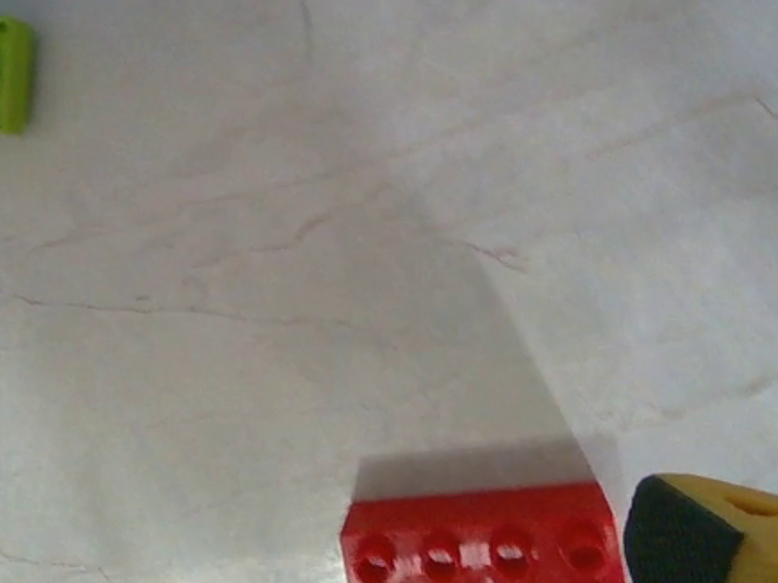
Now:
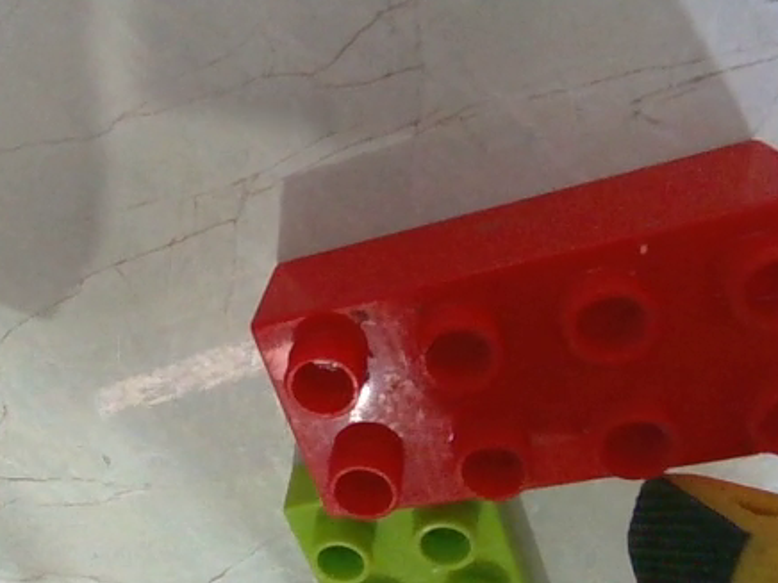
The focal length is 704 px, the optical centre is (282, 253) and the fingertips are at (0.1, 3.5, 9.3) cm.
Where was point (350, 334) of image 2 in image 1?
[387, 546]
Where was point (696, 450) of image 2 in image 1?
out of view
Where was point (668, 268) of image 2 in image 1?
[543, 538]
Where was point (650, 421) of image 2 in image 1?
out of view
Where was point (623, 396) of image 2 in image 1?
out of view
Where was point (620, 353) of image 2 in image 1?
[517, 580]
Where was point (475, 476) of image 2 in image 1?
out of view
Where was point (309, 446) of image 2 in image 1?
out of view
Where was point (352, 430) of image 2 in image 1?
out of view
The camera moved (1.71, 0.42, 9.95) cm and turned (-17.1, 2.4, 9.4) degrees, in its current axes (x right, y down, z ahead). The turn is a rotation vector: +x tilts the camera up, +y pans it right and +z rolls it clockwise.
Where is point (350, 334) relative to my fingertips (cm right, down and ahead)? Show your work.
Same point in image 1: (387, 546)
Lens distortion: small, but the point shifts too little to triangulate reliably
Depth by eye ≈ 8.3 cm
Right of the camera = (x − centre x) × depth / focal length = (350 − 282) × 8.3 / 704 = 0.8 cm
Down from the camera = (y − centre y) × depth / focal length = (334 − 253) × 8.3 / 704 = 1.0 cm
Offset = (right, down, depth) − fingertips = (0.8, 1.0, 8.3) − (0.1, 3.5, 9.3) = (0.7, -2.5, -1.0) cm
Between the fingers? no
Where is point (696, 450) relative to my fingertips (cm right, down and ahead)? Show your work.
Same point in image 1: out of view, so can't triangulate
Depth by eye ≈ 8.0 cm
Right of the camera = (x − centre x) × depth / focal length = (696 − 282) × 8.0 / 704 = 4.7 cm
Down from the camera = (y − centre y) × depth / focal length = (450 − 253) × 8.0 / 704 = 2.2 cm
Offset = (right, down, depth) − fingertips = (4.7, 2.2, 8.0) − (0.1, 3.5, 9.3) = (4.6, -1.3, -1.3) cm
Between the fingers? maybe
